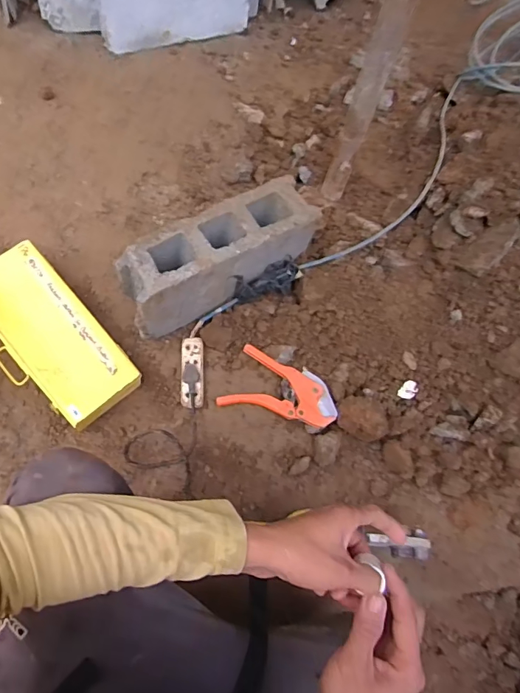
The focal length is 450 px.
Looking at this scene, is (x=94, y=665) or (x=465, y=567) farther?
(x=465, y=567)

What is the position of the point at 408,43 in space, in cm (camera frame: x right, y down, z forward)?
(40.6, -85.9, 143.5)

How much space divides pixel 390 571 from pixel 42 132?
46.76 inches

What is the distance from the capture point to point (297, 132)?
1.192 meters

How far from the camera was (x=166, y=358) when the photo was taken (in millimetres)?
926

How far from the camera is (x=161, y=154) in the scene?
43.16 inches

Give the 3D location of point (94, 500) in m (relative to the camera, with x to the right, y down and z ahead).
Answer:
(-0.144, 0.134, 0.363)

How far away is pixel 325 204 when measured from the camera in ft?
3.403

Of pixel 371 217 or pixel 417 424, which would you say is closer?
pixel 417 424

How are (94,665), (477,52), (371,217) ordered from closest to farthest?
(94,665) < (371,217) < (477,52)

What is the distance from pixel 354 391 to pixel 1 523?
718 mm

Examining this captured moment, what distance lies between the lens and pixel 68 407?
77.9cm

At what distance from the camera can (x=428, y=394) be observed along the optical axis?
909mm

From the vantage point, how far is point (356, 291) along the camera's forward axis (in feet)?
3.040

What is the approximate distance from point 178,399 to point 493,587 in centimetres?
67.2

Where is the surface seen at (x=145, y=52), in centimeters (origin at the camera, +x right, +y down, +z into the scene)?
(-31.7, -78.4, 123.2)

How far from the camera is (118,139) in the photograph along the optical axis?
1.105 m

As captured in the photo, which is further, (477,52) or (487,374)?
(477,52)

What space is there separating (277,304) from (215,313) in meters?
0.135

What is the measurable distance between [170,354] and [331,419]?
13.65 inches

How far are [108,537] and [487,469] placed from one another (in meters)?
0.774

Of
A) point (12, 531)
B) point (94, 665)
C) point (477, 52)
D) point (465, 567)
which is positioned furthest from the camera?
point (477, 52)

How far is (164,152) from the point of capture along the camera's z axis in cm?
109.6
